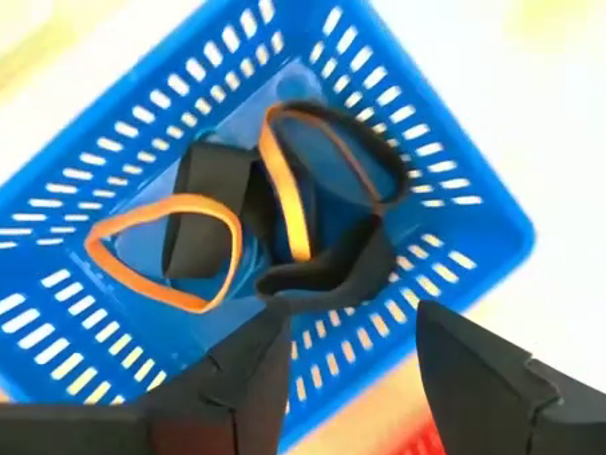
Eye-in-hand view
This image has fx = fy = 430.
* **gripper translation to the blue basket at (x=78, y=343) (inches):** left: 3.7 / down: 1.2 / forward: 1.5
